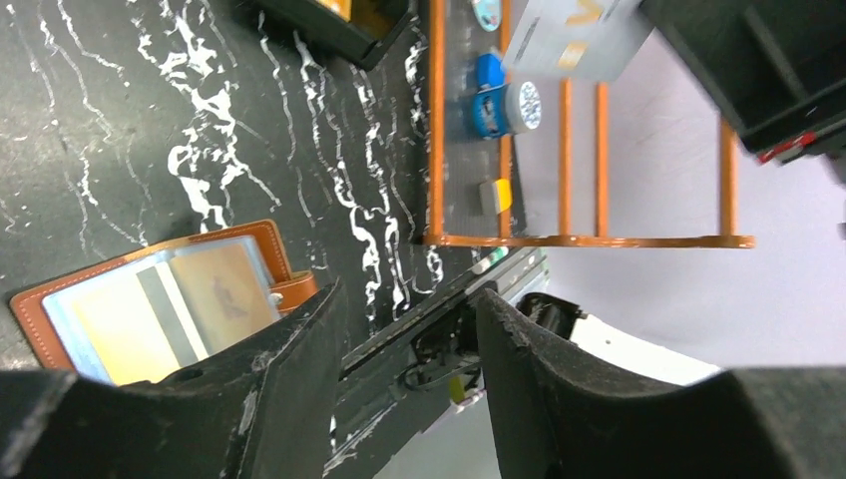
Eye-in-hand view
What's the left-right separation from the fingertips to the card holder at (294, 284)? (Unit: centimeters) left: 7.9 centimeters
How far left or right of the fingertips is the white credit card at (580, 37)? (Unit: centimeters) right: 6.6 centimeters
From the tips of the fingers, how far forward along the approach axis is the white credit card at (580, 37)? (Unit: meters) 0.085 meters
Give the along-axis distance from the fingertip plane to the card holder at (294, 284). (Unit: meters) 0.082 meters
